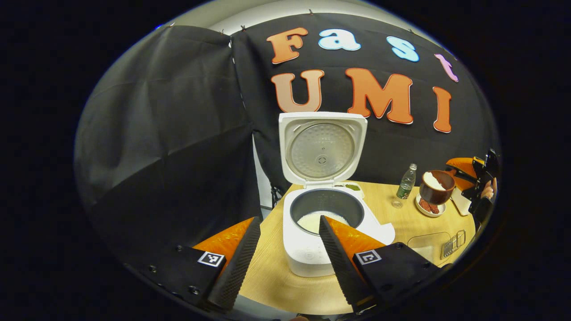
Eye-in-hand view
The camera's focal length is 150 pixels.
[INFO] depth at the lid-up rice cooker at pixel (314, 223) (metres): 0.415
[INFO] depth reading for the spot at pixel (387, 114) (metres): 0.530
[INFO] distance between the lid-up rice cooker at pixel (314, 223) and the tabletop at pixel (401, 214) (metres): 0.387
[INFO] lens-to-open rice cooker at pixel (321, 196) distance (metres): 0.445
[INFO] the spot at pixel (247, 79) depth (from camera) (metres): 0.813
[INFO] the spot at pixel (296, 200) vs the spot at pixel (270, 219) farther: spot at pixel (270, 219)
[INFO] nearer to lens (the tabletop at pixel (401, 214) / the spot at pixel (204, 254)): spot at pixel (204, 254)
